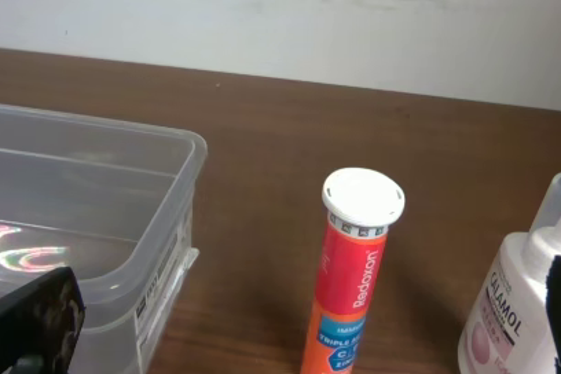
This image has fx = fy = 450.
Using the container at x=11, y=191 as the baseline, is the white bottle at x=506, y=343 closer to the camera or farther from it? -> closer
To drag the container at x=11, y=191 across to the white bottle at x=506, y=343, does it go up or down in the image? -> down
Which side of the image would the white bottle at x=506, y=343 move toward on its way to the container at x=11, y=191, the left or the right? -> left
